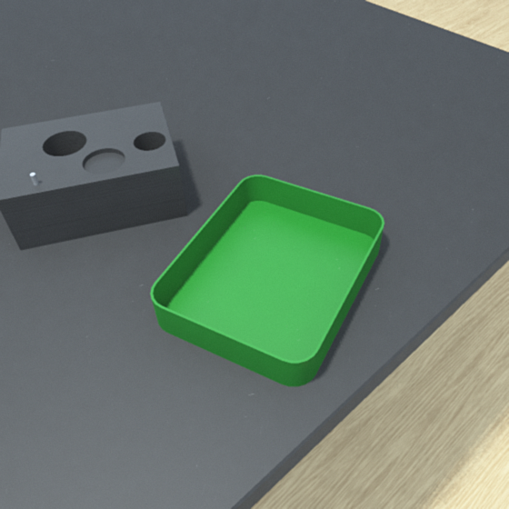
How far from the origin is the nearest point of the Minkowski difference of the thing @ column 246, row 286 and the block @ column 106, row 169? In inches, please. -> 1.8 inches
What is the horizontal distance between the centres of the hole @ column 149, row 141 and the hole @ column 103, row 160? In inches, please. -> 2.0 inches
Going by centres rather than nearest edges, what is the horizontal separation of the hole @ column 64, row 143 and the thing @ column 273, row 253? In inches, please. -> 9.8 inches
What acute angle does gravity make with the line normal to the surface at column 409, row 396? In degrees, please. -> 0 degrees
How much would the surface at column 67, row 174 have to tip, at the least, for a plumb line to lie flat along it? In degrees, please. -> 90 degrees
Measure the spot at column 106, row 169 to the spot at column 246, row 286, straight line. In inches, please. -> 7.1 inches
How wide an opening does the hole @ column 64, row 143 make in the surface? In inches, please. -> 1.8 inches
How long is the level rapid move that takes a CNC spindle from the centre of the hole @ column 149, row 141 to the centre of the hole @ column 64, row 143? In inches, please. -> 3.4 inches
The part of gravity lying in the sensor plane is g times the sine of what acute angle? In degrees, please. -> 43 degrees
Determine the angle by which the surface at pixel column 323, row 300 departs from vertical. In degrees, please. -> 90 degrees
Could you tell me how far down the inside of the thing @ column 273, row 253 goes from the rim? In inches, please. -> 1.3 inches
